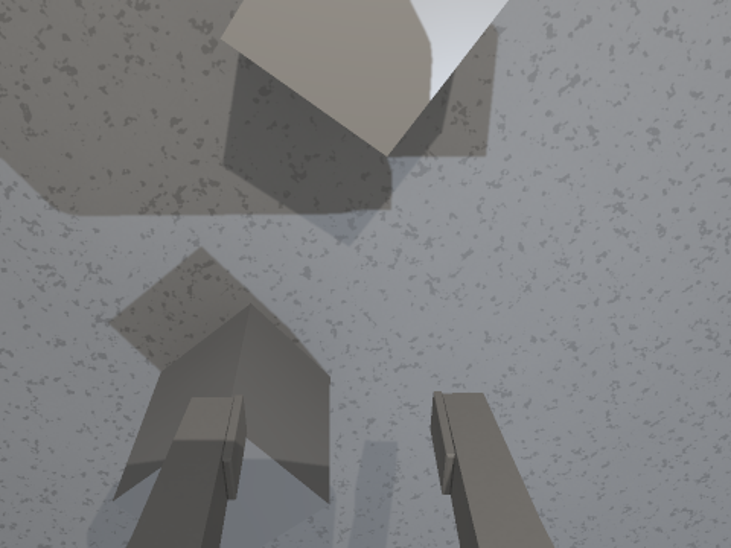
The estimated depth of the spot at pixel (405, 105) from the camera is 10.2 cm.
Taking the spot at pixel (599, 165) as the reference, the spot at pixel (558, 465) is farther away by 4.3 cm.
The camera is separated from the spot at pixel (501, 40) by 12.8 cm.
